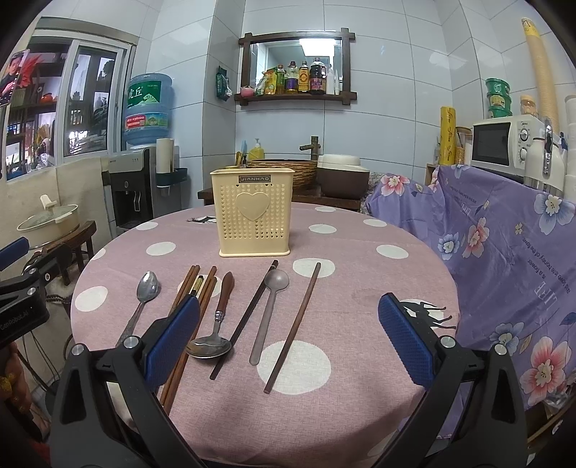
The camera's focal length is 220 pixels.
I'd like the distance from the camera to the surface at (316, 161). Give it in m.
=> 1.041 m
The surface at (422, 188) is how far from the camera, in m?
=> 0.840 m
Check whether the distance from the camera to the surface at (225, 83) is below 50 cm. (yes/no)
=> No
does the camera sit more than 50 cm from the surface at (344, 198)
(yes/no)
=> Yes
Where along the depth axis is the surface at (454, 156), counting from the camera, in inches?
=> 36.5 in
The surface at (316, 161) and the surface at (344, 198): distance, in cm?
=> 26.2 cm
